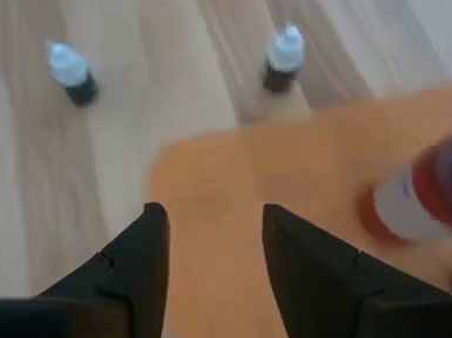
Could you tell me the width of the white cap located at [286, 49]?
1.8 cm
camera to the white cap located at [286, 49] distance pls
19.4 cm
